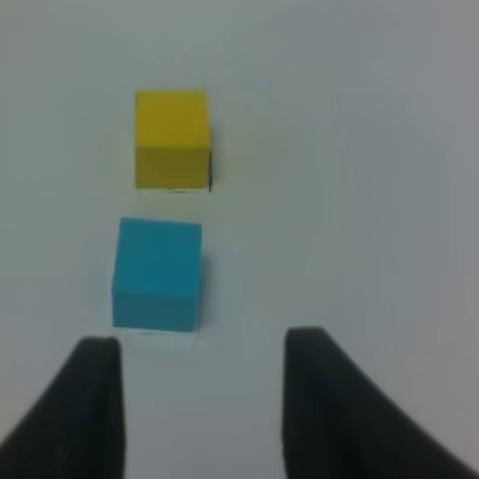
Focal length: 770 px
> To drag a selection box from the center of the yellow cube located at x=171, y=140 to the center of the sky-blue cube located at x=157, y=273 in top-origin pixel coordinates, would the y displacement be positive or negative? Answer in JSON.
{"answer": "positive"}
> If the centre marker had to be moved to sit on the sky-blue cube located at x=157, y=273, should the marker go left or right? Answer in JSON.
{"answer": "left"}
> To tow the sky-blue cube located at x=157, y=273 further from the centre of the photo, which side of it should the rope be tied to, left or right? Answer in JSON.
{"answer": "left"}
